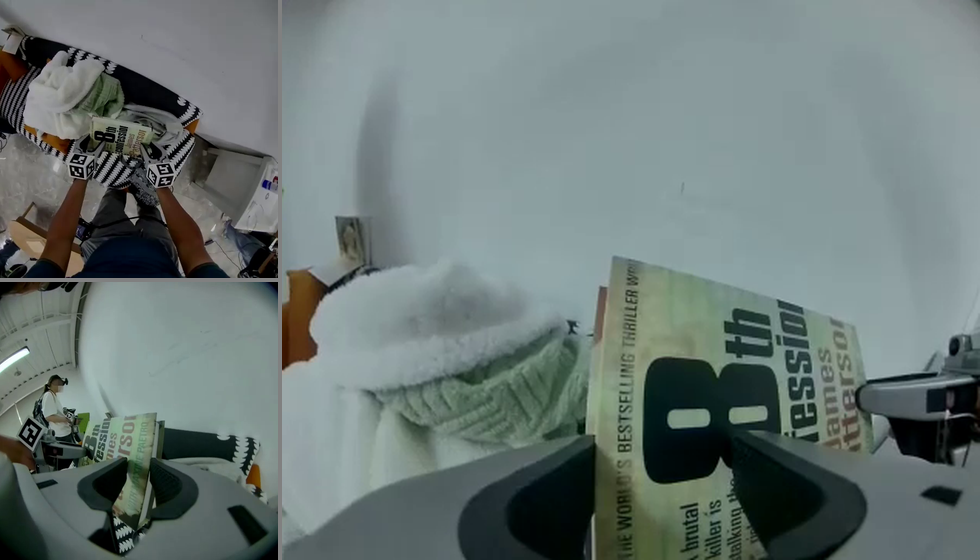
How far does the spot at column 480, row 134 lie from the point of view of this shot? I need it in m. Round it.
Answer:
0.45 m
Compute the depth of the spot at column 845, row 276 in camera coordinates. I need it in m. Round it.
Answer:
0.42 m
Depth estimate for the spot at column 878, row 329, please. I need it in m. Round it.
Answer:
0.40 m
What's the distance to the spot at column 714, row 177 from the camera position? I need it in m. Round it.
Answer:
0.44 m
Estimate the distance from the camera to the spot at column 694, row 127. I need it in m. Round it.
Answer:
0.44 m
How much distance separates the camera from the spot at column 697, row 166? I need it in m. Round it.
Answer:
0.44 m
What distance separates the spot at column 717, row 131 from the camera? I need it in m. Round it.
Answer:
0.44 m
